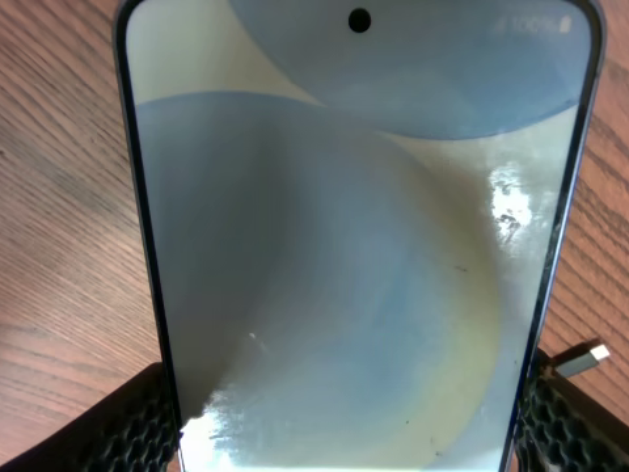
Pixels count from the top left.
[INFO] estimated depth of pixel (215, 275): 80 mm
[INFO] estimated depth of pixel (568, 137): 69 mm
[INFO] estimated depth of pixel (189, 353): 86 mm
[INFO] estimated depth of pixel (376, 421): 90 mm
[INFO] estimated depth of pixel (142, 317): 212 mm
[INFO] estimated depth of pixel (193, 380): 88 mm
